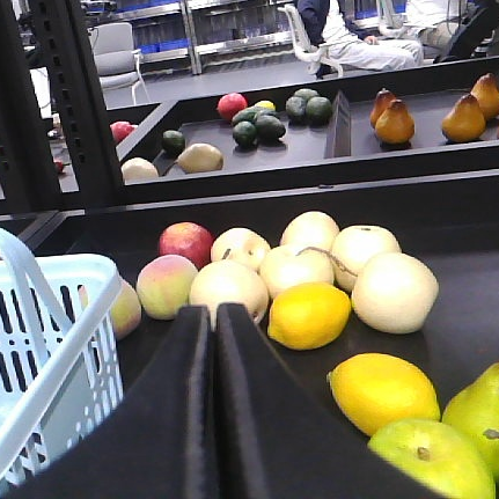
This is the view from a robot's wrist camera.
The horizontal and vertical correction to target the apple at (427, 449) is 5.4 inches to the right and 8.0 inches down.
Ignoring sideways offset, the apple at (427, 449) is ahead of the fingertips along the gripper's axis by 7.0 inches.
